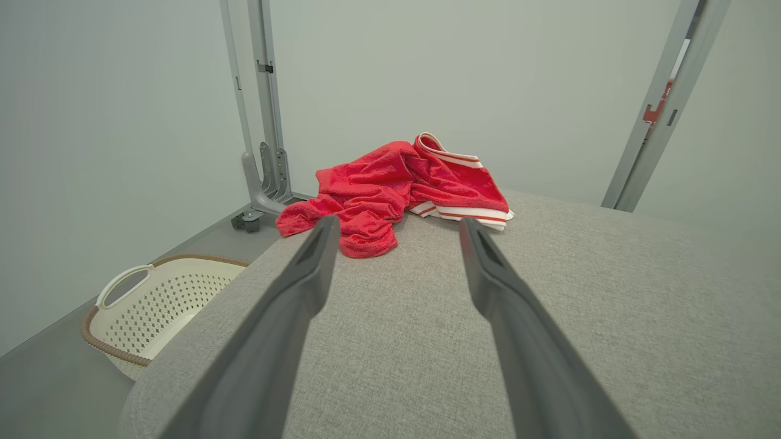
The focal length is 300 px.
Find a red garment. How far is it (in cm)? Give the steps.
Location: (421, 178)
Edge pixels: (277, 219), (490, 176)
Apparent size = √((490 − 277)² + (219 − 176)²) = 217 px
True size ≈ 28.4 cm
Depth = focal length × true size ÷ apparent size = 300 × 28.4 ÷ 217 = 39.3 cm
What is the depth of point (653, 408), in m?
0.198
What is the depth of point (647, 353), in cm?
23.2
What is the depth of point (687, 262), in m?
0.337
